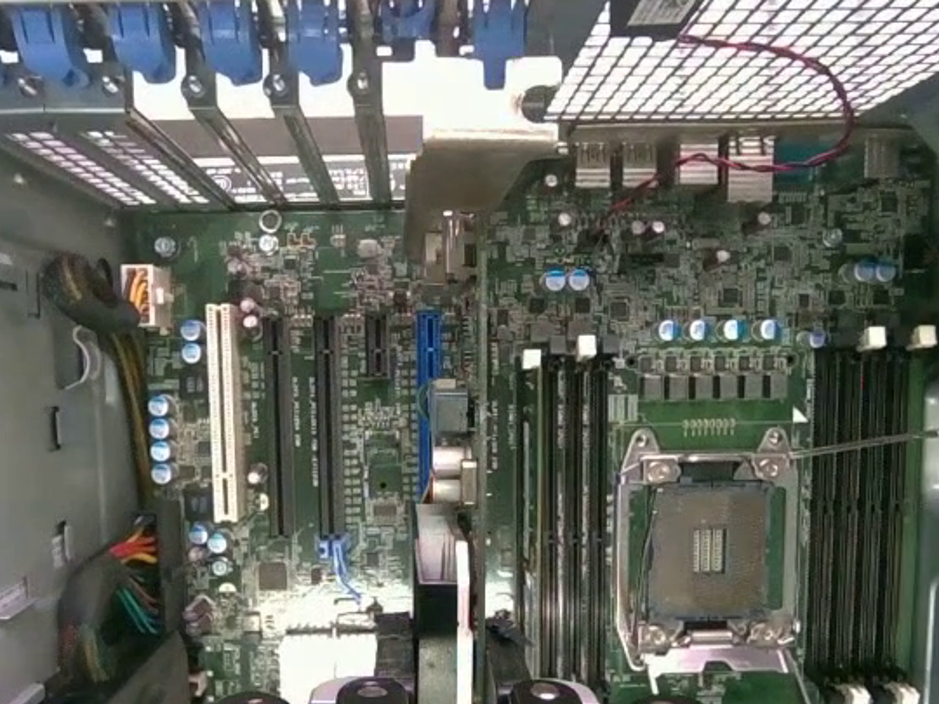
Q: Can the hand, opened 5 cm, get around the cpu socket at (706, 520)?
A: No
Q: I want to know how far the cpu socket at (706, 520) is from the camera. A rough figure will do.
A: 28 cm from the camera.
